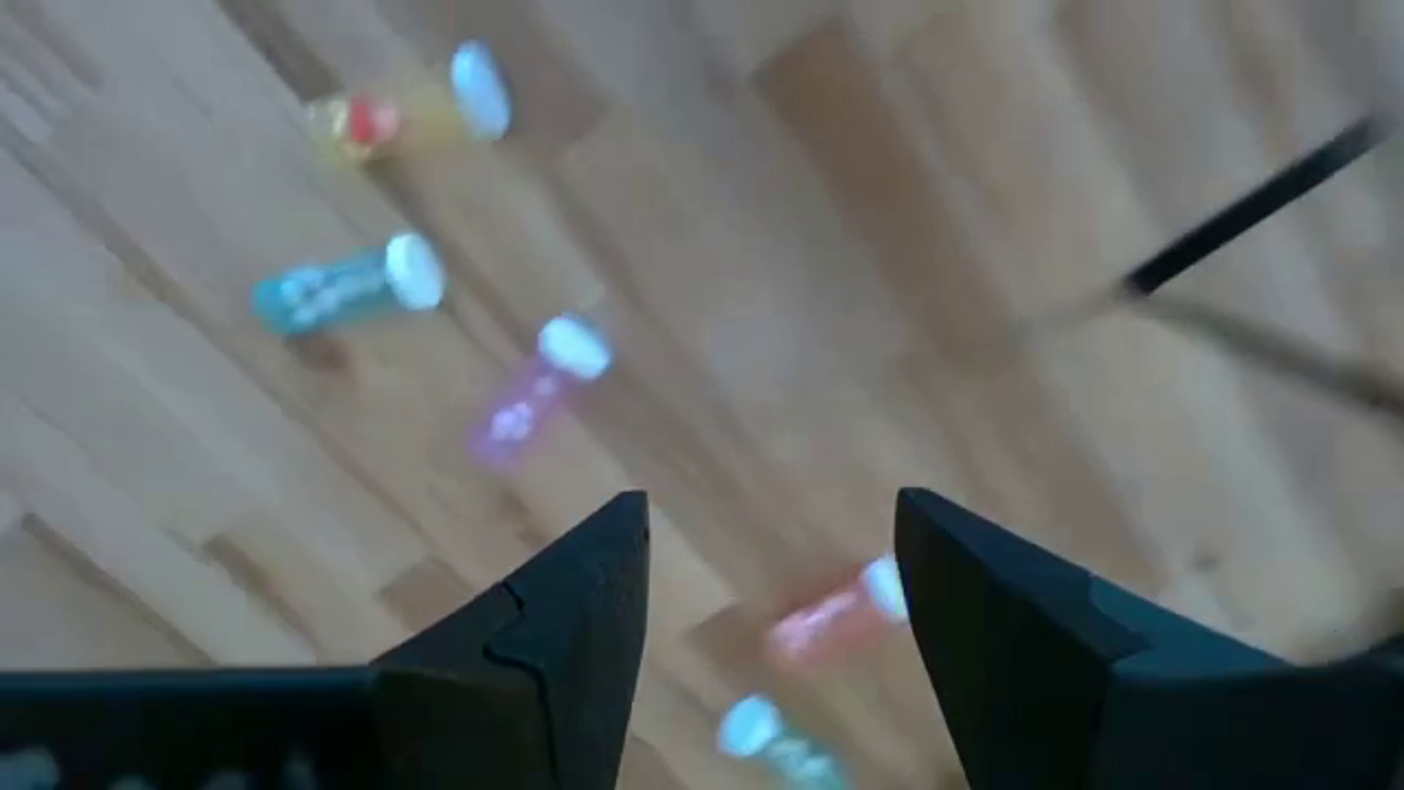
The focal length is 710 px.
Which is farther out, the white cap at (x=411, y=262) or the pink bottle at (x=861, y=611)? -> pink bottle
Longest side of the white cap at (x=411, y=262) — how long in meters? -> 0.028
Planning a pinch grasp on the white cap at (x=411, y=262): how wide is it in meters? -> 0.020
